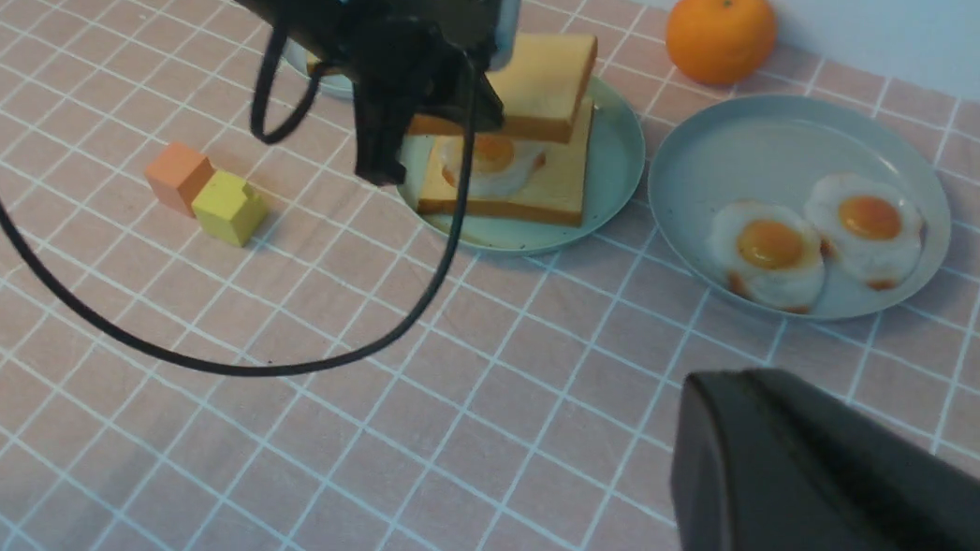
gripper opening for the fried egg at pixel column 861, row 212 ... 8.2 cm
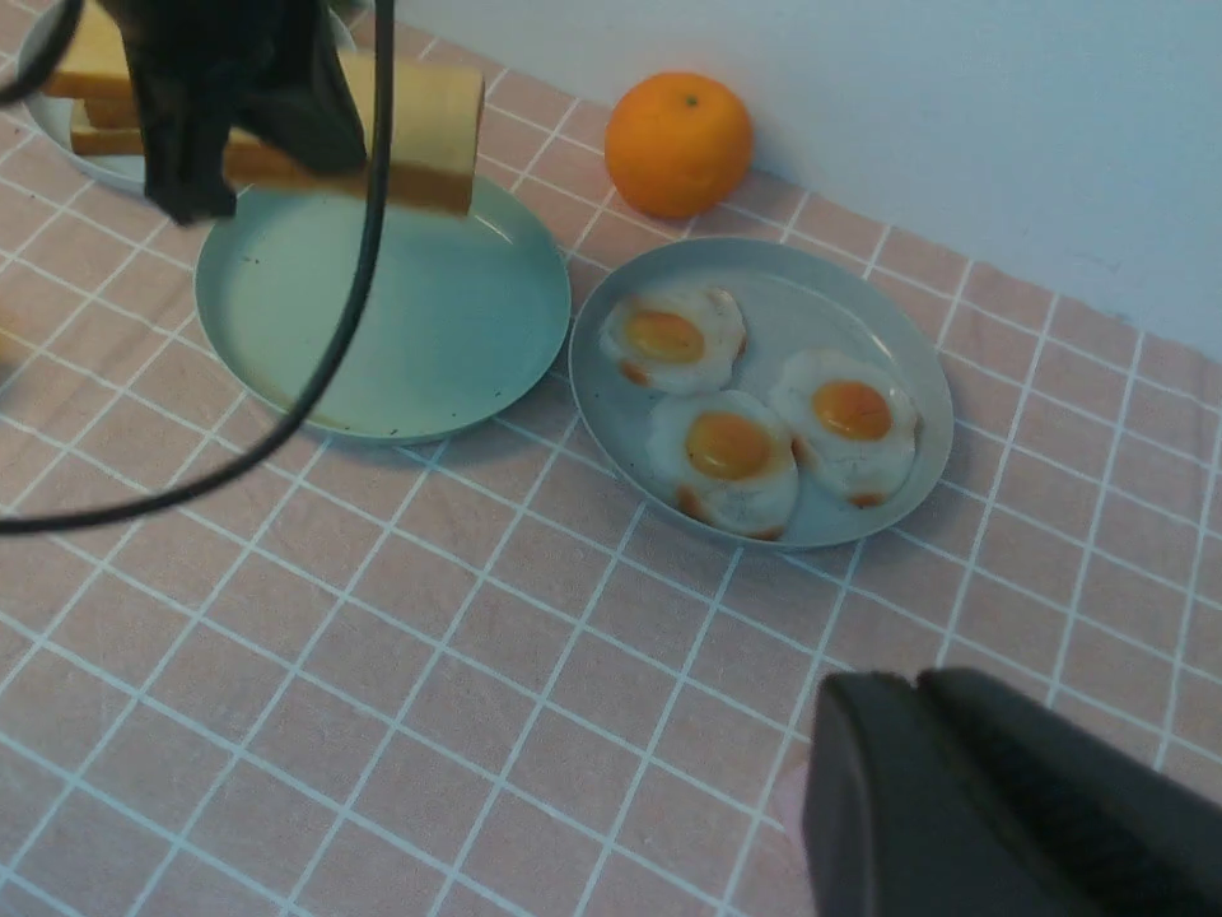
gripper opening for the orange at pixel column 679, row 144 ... 7.8 cm
